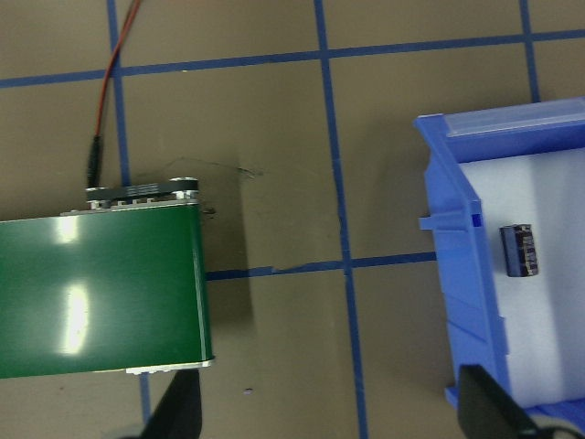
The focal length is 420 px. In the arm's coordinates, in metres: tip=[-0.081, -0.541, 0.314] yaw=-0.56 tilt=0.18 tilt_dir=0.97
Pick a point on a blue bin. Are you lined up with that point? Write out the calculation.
Blue bin: at (547, 127)
Where the gripper would land: (305, 295)
Offset right in the picture ~ 0.242 m
Offset up in the picture ~ 0.166 m
Picture right, in the arm's axes = (cos(yaw), sin(yaw)) = (cos(-0.56), sin(-0.56)) = (0.847, -0.531)
Picture up, in the arm's axes = (-sin(yaw), cos(yaw)) = (0.531, 0.847)
Move = offset right * picture right + offset up * picture up = 0.242 * (0.847, -0.531) + 0.166 * (0.531, 0.847) = (0.293, 0.012) m
Goal = tip + move = (-0.081, -0.541) + (0.293, 0.012) = (0.212, -0.529) m
Distance to move = sqrt(0.293**2 + 0.012**2) = 0.293 m
Lined up (within 0.02 m)? 0.293 >= 0.02, so no
